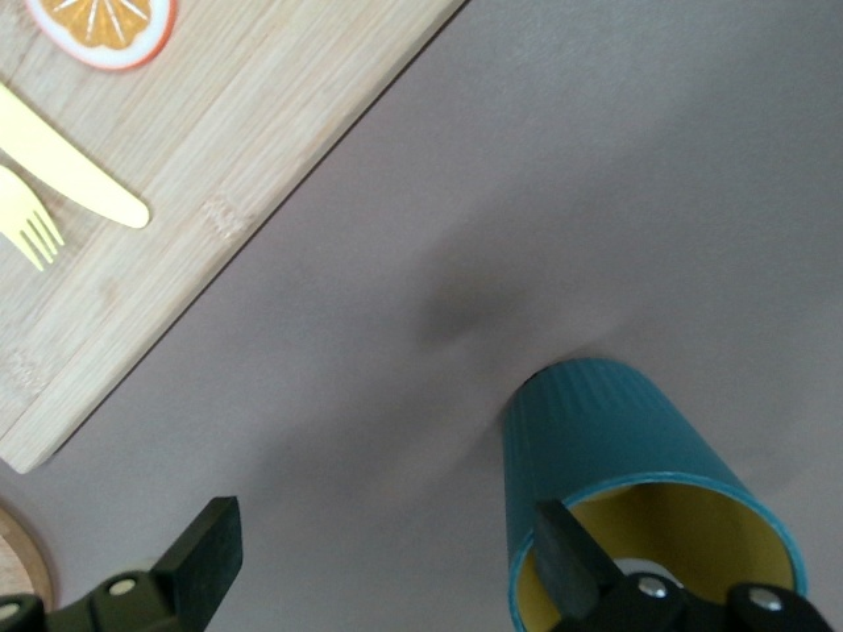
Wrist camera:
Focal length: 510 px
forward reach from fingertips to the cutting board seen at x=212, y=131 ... 0.05 m
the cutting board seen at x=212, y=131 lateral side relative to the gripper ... left
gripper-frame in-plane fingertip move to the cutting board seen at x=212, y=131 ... 0.07 m left, 0.13 m up
